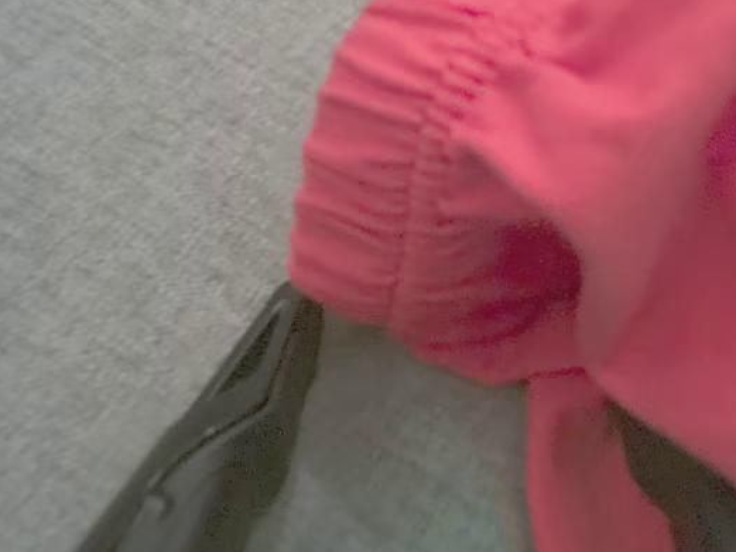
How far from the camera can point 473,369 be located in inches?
3.77

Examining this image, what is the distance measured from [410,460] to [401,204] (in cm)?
3.7

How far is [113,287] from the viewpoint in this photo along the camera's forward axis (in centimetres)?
10.1

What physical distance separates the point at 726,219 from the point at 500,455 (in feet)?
0.156

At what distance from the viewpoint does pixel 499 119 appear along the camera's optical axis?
0.219 feet

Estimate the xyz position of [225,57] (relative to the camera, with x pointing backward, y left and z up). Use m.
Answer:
(-0.122, 0.024, 0.038)

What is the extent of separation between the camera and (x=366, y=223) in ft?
0.262

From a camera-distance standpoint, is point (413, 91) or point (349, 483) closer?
point (413, 91)

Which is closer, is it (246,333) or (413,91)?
(413,91)

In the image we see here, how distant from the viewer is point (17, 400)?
0.306 feet

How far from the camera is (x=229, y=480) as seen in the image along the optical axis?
0.077m

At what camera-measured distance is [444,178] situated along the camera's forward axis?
0.073 metres

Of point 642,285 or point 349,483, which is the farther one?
point 349,483

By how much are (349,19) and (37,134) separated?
0.057 m

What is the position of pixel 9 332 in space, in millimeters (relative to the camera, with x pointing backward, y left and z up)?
(-97, 46, -7)

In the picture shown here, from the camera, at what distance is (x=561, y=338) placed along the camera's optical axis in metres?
0.092

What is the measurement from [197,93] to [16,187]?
0.100 ft

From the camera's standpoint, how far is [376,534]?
89 mm

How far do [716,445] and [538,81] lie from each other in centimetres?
4.0

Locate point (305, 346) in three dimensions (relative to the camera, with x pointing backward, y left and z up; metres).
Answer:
(-0.096, 0.008, -0.009)

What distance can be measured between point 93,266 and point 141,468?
0.117 ft
